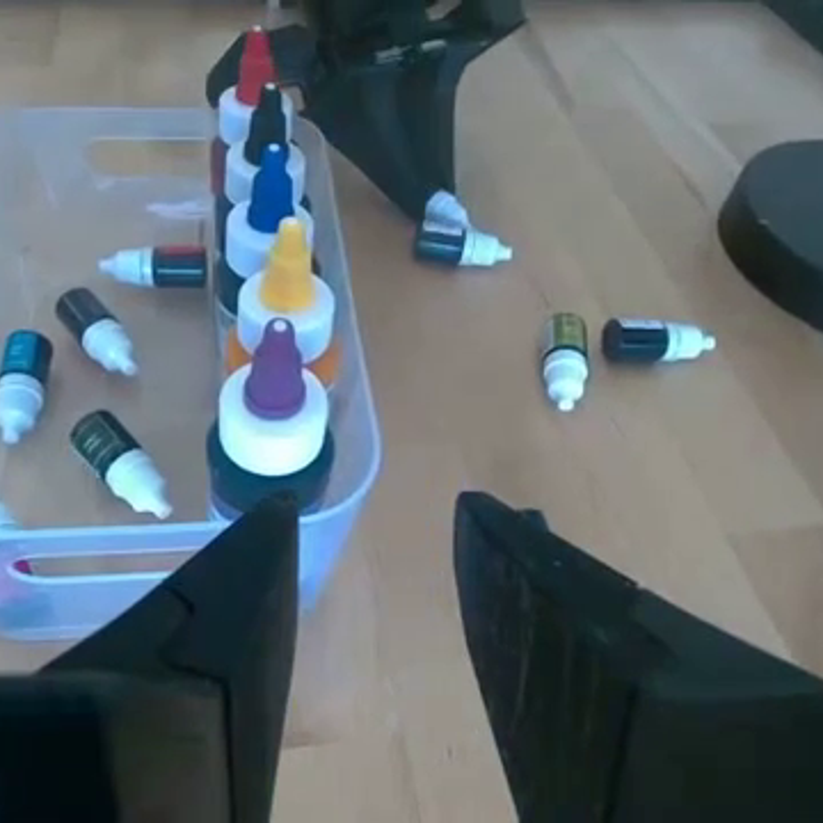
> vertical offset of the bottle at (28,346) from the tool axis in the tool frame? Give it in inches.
down 0.9 inches
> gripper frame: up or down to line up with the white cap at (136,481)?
down
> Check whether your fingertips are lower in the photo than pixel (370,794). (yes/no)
no
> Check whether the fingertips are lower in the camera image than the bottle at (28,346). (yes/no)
yes
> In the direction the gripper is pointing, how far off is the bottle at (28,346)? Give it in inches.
about 7.5 inches
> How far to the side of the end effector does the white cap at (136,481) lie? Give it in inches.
left 2.9 inches
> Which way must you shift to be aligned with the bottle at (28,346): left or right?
left
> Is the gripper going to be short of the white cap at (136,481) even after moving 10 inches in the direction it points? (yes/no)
no
